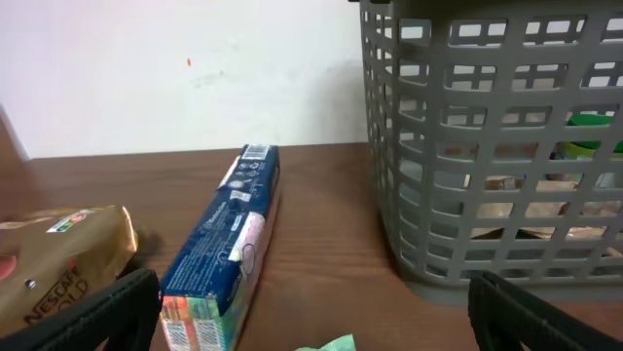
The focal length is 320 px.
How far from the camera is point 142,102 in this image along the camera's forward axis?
1.946ft

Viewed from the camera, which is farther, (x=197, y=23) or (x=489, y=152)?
(x=197, y=23)

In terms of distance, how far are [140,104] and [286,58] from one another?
0.292m

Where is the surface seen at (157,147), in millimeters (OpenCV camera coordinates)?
(-316, -58, 636)

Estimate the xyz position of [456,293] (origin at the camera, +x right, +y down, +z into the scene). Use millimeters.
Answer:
(129, 107, 285)

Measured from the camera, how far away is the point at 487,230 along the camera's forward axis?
23.7 centimetres

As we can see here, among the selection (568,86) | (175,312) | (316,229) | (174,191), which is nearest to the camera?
(568,86)

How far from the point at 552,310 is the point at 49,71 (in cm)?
76.0

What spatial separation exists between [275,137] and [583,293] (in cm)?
50.4

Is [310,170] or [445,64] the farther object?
[310,170]

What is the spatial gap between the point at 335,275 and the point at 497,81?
241 millimetres

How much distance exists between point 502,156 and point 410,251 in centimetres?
11.3

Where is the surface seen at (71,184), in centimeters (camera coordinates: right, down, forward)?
(-41.4, 1.5, 53.5)

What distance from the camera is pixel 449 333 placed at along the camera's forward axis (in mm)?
271

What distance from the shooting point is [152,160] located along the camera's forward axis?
60.7cm

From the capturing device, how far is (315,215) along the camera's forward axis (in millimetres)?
427

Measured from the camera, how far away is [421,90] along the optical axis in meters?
0.187

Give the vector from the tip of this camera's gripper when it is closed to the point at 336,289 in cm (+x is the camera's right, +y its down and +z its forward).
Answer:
(2.4, 8.0, 22.2)

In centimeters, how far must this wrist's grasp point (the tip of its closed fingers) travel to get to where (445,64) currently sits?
14.0

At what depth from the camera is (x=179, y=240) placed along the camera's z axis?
39.5 centimetres

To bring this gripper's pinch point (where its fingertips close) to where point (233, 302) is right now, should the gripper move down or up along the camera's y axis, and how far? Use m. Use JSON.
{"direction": "down", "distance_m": 0.065}

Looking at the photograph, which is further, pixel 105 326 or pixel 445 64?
pixel 445 64

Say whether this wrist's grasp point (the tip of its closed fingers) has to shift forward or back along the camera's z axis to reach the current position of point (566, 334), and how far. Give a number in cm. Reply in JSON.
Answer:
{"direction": "back", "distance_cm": 3.6}

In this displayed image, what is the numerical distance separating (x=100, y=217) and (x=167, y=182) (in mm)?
231

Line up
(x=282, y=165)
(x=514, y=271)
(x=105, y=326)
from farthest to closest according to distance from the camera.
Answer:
(x=282, y=165), (x=514, y=271), (x=105, y=326)

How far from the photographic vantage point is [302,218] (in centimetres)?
42.4

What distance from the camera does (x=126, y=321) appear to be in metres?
0.080
